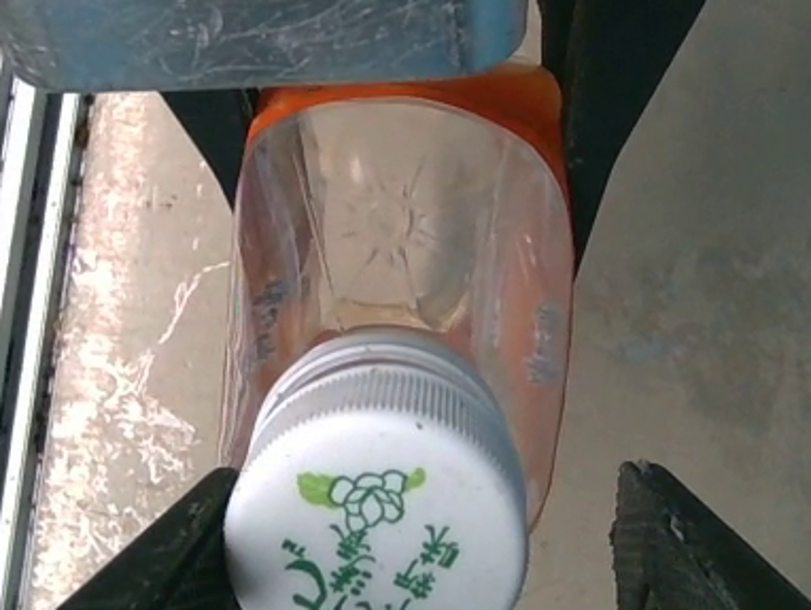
the bottle sideways distance from gripper: left 0.4 cm
range to the white cap from gripper tips: 2.2 cm
Vertical fingertip aim correction toward the bottle (wrist cam): up
